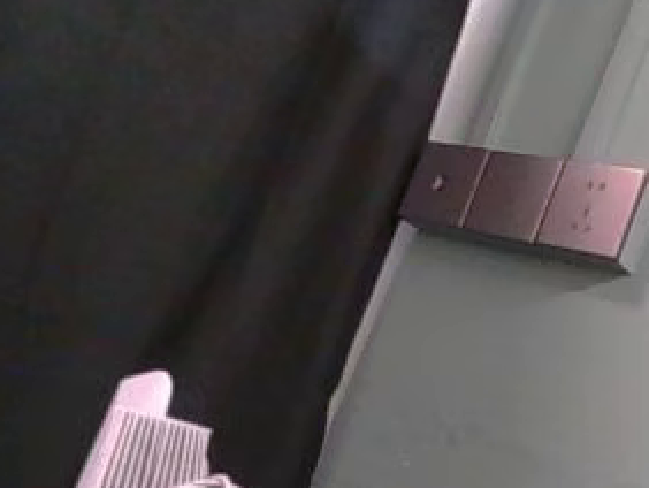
Which sits in front relative to the camera, the spot at (551,100) or the spot at (514,445)?
the spot at (514,445)

What's the distance from my viewpoint to the spot at (569,134) in cm?
89.4cm

Can you measure the spot at (569,134) to the spot at (551,100) in cm?
5.2cm

